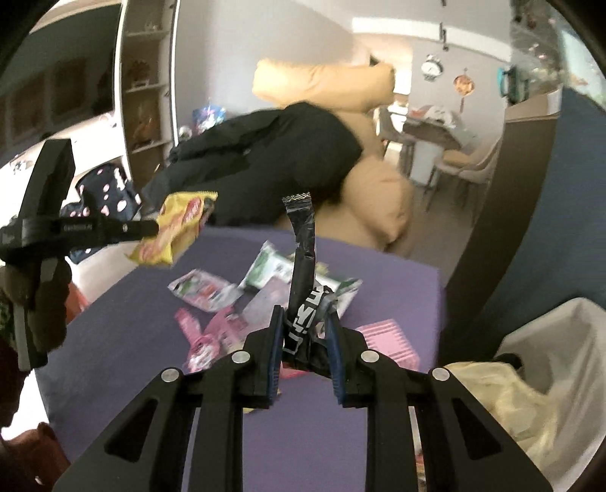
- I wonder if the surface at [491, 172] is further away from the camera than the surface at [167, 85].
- yes
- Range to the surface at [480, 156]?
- 1441 millimeters
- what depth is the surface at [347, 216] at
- 584 millimeters
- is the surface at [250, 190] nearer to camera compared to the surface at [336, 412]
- no
